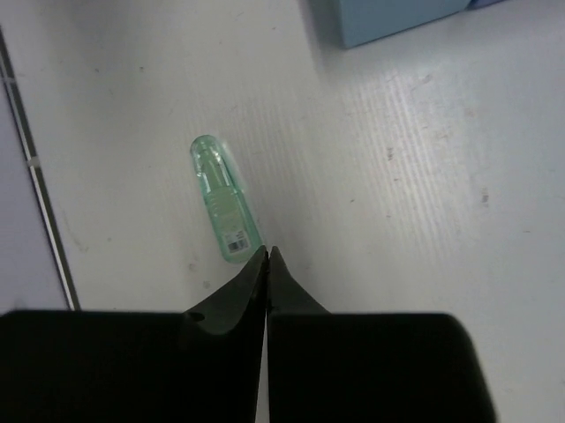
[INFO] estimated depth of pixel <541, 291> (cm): 20
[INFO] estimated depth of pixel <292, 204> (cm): 23
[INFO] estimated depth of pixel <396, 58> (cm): 21
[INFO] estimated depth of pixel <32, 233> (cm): 26
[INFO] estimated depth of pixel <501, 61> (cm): 20
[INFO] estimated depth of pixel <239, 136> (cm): 23
